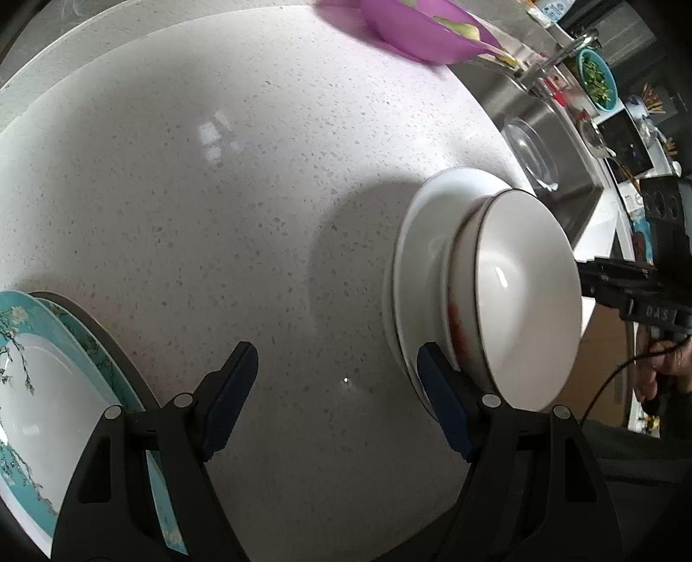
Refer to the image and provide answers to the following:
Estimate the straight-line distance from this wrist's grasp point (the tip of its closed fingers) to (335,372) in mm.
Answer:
41

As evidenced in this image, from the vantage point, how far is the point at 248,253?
0.16 meters

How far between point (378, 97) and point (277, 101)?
0.10m

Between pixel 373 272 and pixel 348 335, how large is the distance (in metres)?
0.05

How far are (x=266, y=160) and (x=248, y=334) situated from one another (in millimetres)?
122

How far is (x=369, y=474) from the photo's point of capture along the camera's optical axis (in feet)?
0.50

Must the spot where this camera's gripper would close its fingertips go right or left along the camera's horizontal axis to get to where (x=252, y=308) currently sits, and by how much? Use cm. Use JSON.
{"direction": "left", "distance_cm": 5.3}

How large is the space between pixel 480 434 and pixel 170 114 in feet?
0.91

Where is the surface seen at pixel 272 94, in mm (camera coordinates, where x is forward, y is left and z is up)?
(189, 59, 160)

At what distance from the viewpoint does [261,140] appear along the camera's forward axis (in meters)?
0.18

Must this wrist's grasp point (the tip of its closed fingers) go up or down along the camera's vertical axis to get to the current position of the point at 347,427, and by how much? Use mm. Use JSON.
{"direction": "down", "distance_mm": 64}

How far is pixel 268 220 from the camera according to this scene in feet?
0.55

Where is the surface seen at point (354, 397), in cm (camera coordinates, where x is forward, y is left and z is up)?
(16.3, -1.0, -7.8)

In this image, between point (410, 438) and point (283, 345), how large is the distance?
11.7cm

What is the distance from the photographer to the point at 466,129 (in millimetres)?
261

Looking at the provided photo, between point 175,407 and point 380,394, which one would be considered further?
point 380,394

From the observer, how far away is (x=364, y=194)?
19.5cm

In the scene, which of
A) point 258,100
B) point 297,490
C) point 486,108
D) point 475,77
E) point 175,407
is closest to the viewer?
point 175,407

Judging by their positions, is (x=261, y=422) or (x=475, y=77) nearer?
(x=261, y=422)

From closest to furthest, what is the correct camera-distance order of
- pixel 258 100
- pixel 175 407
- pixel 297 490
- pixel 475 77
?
pixel 175 407, pixel 297 490, pixel 258 100, pixel 475 77

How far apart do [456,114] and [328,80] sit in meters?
0.17

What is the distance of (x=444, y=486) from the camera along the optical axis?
0.17 metres

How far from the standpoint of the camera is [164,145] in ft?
0.50

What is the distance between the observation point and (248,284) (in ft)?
0.52

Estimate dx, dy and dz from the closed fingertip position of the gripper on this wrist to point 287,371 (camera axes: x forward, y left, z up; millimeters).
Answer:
(23, 32, -22)

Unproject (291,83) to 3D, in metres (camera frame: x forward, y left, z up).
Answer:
(0.197, 0.045, 0.180)

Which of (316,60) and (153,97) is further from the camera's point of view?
(316,60)
